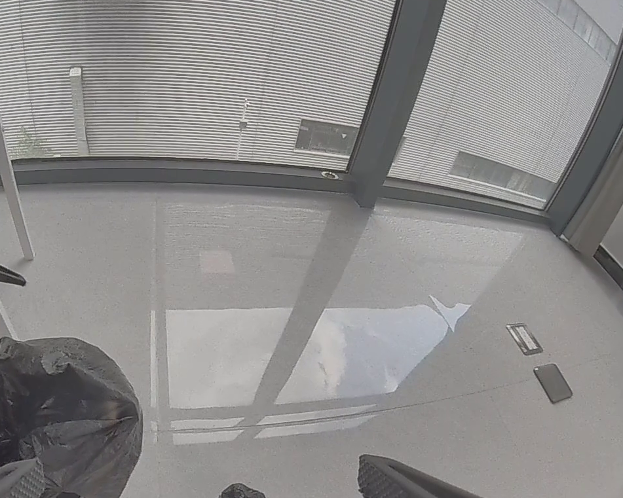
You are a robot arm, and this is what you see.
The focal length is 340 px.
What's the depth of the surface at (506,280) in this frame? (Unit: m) 1.300 m
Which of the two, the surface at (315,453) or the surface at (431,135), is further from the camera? the surface at (431,135)
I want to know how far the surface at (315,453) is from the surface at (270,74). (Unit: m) 1.118 m
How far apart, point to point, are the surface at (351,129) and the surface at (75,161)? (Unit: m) 1.034 m
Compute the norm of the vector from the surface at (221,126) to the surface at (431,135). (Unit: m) 0.881 m
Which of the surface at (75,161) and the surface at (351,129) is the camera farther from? the surface at (351,129)
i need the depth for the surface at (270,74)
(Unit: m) 1.117 m
